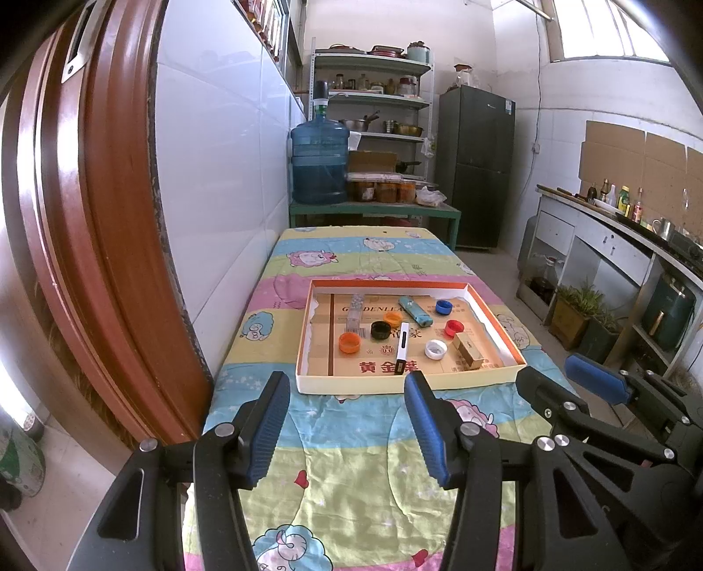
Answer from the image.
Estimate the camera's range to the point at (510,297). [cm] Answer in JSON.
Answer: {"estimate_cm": 158.3}
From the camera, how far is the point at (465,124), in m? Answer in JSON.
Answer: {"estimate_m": 1.630}
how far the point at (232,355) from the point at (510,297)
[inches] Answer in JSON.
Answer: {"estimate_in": 69.3}
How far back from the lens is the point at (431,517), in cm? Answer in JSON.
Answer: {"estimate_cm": 18.1}
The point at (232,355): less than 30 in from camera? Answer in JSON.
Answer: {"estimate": true}
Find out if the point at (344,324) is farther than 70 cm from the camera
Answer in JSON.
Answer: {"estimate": false}
